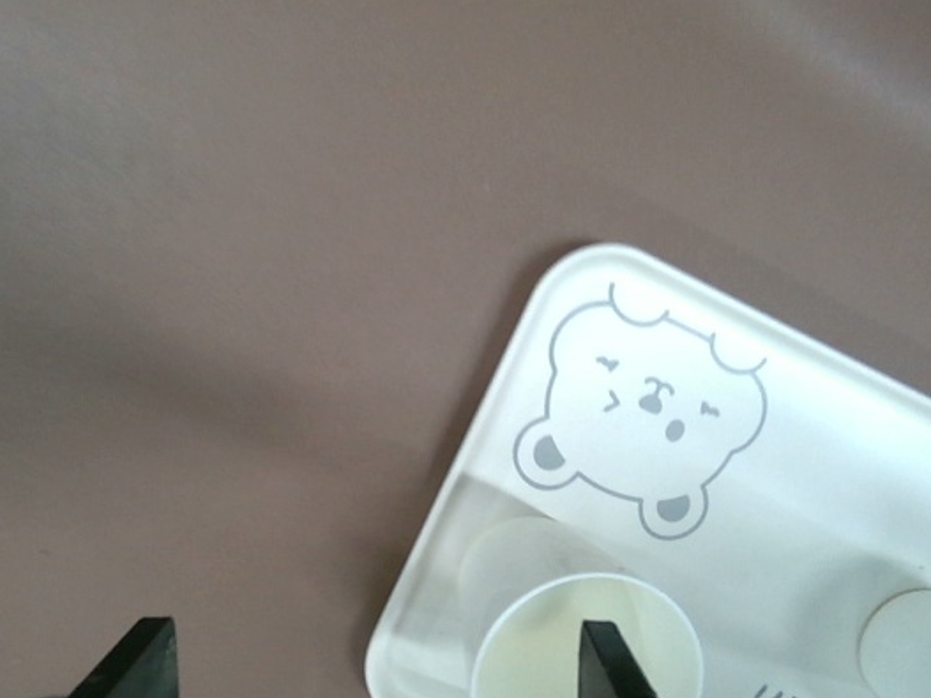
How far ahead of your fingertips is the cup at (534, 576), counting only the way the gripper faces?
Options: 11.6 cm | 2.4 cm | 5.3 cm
5.3 cm
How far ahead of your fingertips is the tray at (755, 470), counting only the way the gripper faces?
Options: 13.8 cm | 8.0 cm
13.8 cm
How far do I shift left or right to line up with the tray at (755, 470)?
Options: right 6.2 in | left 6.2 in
right 6.2 in
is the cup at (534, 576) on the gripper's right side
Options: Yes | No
Yes
